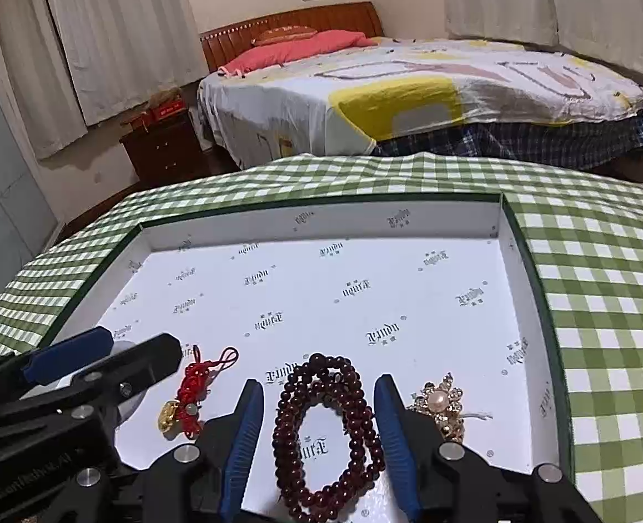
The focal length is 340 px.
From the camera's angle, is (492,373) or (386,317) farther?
(386,317)

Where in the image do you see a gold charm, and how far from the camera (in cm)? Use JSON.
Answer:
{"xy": [187, 395], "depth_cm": 16.3}

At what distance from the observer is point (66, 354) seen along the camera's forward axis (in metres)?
0.140

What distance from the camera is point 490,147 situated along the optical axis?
52.3cm

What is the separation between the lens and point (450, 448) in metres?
0.071

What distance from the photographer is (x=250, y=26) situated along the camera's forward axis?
1978 mm

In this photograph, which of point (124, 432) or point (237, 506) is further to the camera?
point (124, 432)

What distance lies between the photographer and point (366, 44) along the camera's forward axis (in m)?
1.854

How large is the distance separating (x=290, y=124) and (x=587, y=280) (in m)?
0.539

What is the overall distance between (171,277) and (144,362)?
177 millimetres

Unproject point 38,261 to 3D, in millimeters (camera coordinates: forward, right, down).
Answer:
(439, -487, -19)

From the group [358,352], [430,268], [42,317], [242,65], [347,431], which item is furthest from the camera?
[242,65]

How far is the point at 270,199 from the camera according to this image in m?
0.347

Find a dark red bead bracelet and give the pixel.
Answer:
[325,437]

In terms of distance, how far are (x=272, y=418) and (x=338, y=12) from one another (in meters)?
2.848

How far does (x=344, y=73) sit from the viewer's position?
622 mm

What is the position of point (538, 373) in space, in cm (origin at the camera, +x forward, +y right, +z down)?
(12.7, 10.0, 4.8)

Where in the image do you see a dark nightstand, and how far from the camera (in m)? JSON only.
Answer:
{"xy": [161, 152], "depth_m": 1.893}

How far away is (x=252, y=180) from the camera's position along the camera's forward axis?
0.411 metres

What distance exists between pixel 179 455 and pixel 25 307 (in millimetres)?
453

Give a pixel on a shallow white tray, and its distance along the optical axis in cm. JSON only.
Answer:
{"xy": [534, 315], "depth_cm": 14.4}
